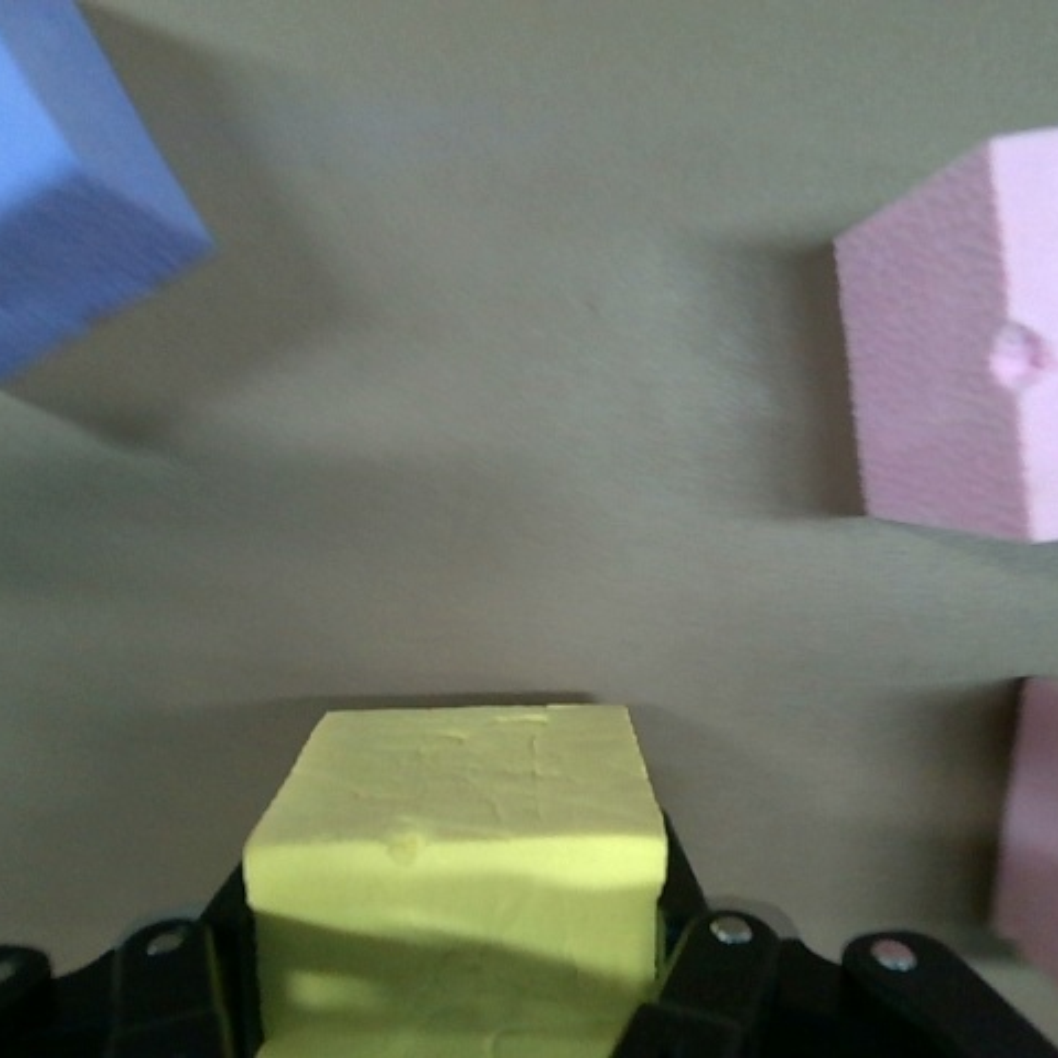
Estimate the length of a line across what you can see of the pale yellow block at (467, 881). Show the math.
Real span ≈ 5.9 cm
Edges: (247, 881), (662, 881)
Apparent span = 662 - 247 = 415 px
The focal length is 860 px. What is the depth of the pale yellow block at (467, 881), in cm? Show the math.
Depth = focal length · real span / apparent span = 860 · 5.9 / 415 = 12.2 cm
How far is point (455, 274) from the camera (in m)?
0.179
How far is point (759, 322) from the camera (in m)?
0.179
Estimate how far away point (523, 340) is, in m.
0.180
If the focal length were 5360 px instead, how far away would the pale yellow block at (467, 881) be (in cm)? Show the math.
Depth = focal length · real span / apparent span = 5360 · 5.9 / 415 = 76.2 cm
